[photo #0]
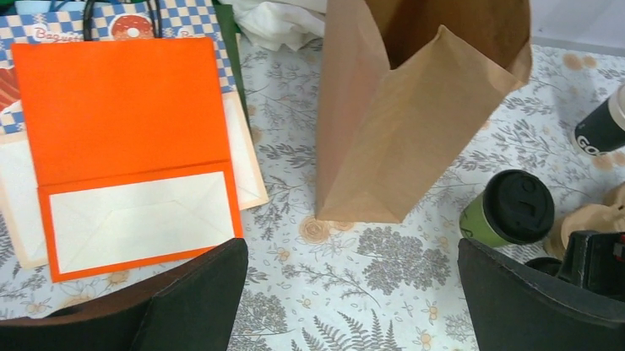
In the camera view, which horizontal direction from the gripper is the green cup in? right
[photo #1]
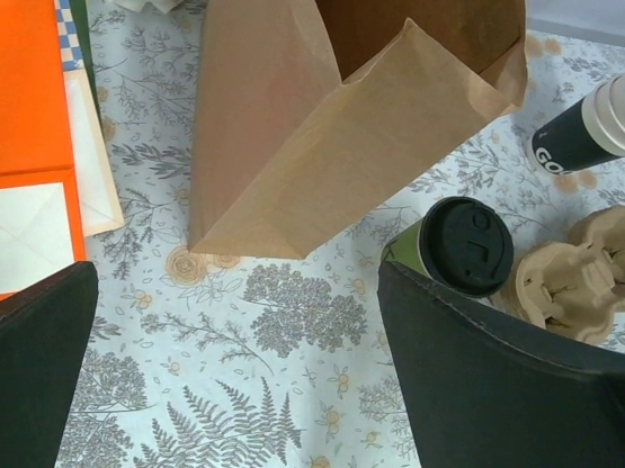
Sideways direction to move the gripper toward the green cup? right
